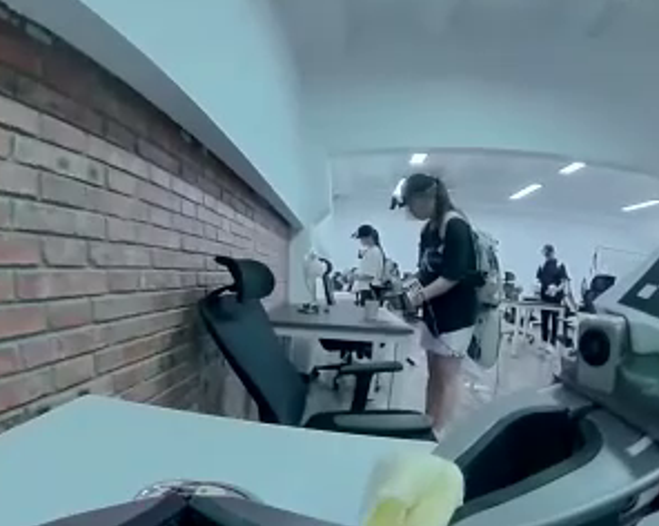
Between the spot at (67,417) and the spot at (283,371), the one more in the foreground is the spot at (67,417).
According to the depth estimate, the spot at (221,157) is one hundred twenty-nine centimetres from the camera.
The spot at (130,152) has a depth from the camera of seventy-five centimetres.
